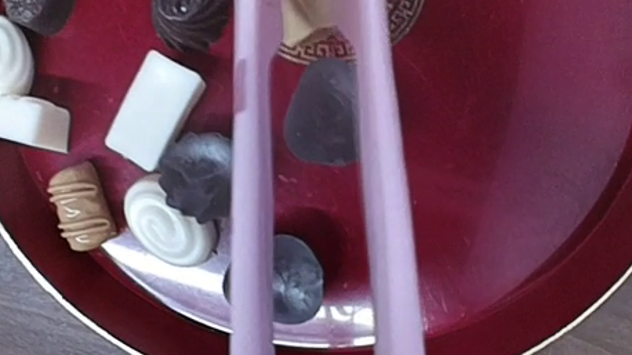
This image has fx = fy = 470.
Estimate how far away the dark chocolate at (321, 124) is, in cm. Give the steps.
Physical size ≈ 3.3 cm
Opposite edges: (321, 60), (321, 163)
Apparent size = 163 − 60 = 103 px
Depth = focal length × physical size ÷ apparent size = 470 × 3.3 ÷ 103 = 15.1 cm
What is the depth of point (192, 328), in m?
0.173
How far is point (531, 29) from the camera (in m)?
0.152
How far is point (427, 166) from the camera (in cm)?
16.4
